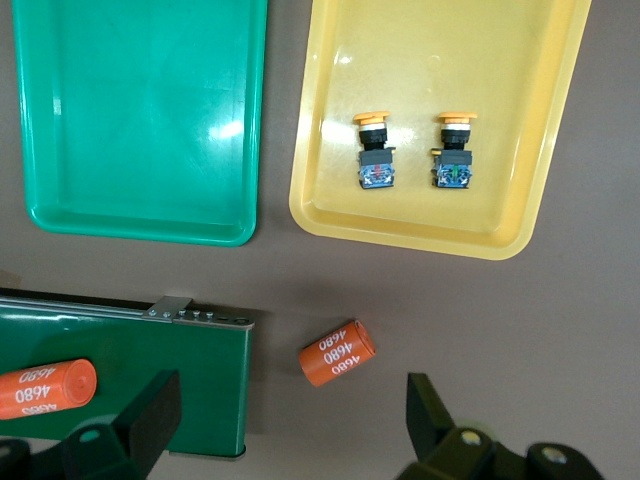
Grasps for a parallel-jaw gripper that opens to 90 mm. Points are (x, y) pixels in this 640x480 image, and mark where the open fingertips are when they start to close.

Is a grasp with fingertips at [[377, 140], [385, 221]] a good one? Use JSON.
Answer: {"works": false, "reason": "finger_hits_object"}

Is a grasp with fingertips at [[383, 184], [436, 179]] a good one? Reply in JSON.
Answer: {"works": false, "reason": "finger_hits_object"}

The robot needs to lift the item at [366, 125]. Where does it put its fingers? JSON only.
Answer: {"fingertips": [[348, 154], [402, 148]]}

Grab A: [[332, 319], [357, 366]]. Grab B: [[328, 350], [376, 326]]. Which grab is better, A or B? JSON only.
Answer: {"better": "A", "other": "finger_hits_object"}

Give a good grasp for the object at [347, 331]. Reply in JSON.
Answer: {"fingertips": [[329, 314], [351, 375]]}

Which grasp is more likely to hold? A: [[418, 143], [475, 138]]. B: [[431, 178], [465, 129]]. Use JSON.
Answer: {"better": "A", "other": "too_narrow"}

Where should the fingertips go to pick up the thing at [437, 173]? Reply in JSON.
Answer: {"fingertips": [[421, 150], [474, 151]]}

